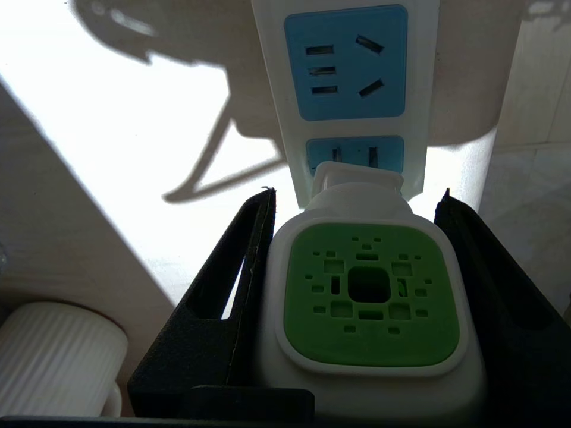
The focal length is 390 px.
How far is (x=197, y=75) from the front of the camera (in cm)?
15.6

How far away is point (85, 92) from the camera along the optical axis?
6.65 inches

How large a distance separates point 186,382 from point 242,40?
119mm

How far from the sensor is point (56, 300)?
31.2 cm

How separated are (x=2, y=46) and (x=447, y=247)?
178mm

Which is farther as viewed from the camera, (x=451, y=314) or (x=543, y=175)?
(x=543, y=175)

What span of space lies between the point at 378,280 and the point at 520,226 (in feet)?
4.375

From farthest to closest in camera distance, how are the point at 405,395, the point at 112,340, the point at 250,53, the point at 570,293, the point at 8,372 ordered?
the point at 570,293 > the point at 112,340 > the point at 8,372 > the point at 250,53 > the point at 405,395

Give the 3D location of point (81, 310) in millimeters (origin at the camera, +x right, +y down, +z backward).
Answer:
(-155, 74, -311)

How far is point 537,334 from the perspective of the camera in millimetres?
70

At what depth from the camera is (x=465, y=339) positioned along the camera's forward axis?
72 millimetres

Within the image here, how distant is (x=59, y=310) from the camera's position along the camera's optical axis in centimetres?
30.4

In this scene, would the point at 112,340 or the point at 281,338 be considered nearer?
the point at 281,338

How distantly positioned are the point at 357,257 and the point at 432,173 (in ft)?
0.347

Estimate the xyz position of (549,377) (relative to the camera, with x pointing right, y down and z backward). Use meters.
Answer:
(0.046, 0.029, -0.063)

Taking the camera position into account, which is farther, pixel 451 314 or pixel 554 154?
pixel 554 154

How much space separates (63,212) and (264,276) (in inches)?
7.24

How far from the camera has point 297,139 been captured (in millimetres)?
136

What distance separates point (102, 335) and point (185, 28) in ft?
0.846

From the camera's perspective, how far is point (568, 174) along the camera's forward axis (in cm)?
104.5

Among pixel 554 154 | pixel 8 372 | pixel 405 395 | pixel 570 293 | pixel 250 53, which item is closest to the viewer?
pixel 405 395

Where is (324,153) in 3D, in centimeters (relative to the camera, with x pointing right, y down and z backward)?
(1.4, -2.2, -13.8)

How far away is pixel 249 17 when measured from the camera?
13.8cm
